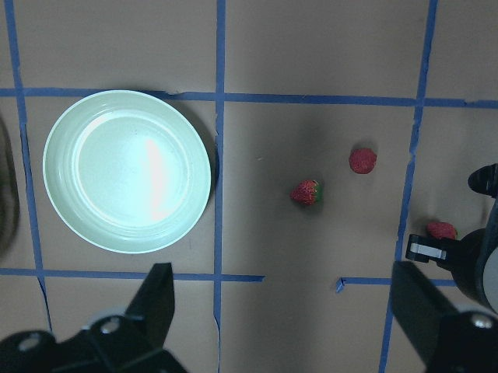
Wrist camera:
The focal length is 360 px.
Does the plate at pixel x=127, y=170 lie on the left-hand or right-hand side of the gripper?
left
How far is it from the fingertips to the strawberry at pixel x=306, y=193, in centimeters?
approximately 27.4 centimetres
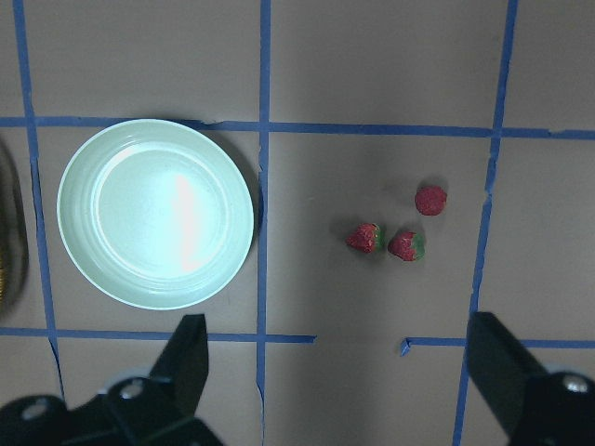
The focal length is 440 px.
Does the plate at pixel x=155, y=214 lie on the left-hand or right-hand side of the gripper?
left
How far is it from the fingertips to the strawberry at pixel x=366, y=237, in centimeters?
approximately 28.3 centimetres
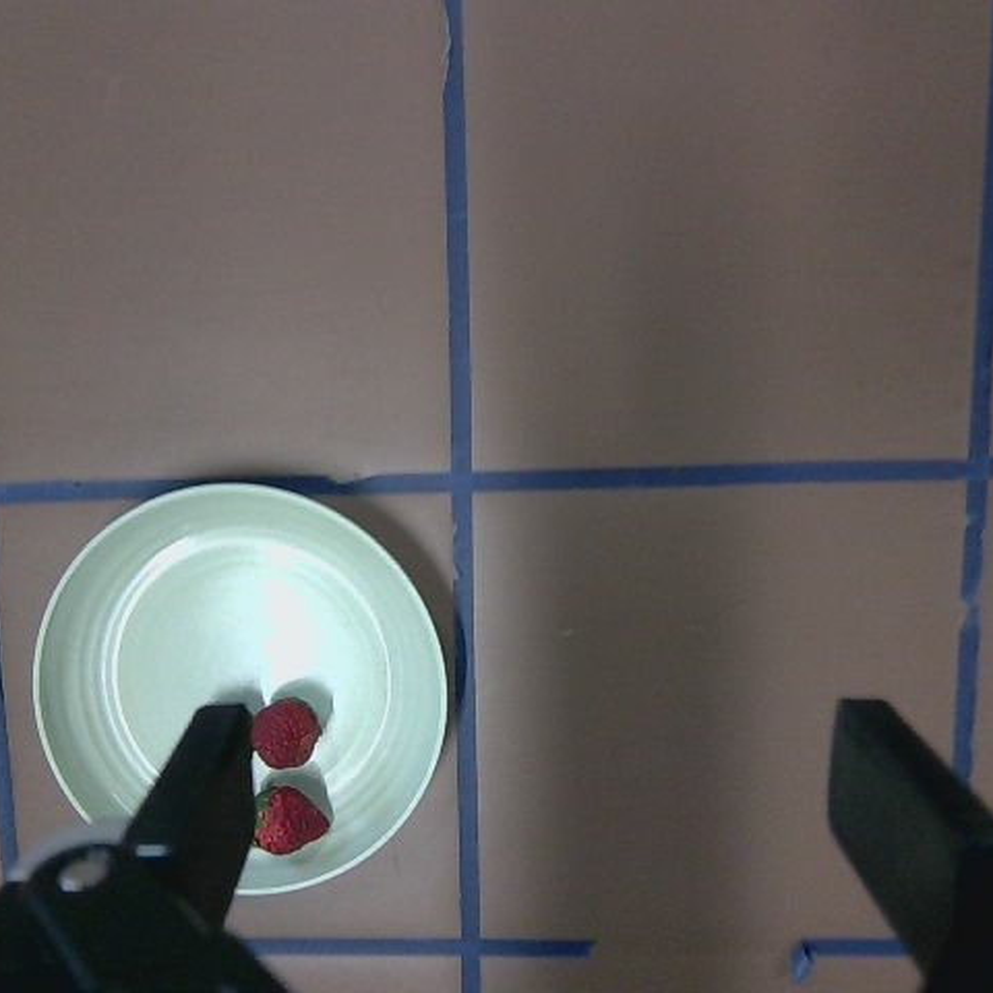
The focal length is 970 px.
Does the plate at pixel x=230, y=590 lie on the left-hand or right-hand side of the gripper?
left
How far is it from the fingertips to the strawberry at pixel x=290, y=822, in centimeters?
approximately 32.8 centimetres
